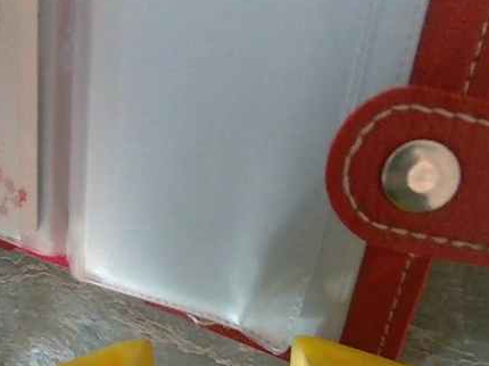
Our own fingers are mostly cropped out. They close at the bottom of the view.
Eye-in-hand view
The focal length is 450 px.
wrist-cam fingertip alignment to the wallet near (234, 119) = Right 0.003 meters / up 0.048 meters
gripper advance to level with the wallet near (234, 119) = 0.013 meters
